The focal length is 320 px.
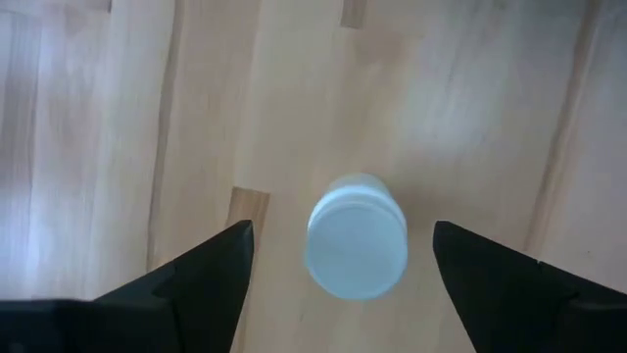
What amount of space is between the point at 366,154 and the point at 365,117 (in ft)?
0.065

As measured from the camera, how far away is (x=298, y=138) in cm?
17.4

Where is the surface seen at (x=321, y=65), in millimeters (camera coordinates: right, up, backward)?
(3, 61, -169)

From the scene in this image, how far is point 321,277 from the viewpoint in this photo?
0.107 meters

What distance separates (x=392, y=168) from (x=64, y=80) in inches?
7.87

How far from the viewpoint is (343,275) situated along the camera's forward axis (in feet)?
0.349

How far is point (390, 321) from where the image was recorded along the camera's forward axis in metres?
0.177

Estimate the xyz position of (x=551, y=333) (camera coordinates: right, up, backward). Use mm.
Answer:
(45, -30, -60)

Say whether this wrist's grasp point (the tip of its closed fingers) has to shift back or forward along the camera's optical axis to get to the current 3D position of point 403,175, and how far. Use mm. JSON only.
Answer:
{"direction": "forward", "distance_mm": 59}

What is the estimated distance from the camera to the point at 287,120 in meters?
0.174

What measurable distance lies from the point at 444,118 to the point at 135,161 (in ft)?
0.579

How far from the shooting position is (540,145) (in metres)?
0.158

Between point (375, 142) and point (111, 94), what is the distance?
156 mm

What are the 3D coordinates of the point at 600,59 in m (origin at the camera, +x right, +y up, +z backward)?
(0.137, 0.058, -0.151)

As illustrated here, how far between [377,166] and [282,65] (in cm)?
7.5

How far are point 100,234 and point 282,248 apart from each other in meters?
0.116

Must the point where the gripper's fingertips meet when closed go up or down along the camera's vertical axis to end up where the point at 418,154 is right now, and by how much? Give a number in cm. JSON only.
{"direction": "up", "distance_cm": 3.2}

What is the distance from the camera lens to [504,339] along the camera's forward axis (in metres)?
0.073

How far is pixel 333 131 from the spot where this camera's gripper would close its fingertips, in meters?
0.076

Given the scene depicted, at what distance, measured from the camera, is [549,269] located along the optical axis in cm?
7.1

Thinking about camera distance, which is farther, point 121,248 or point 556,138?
point 121,248

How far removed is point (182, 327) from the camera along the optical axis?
0.199 ft

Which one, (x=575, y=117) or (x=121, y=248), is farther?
(x=121, y=248)

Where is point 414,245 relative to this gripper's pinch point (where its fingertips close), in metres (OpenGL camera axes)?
(0.043, -0.017, -0.062)
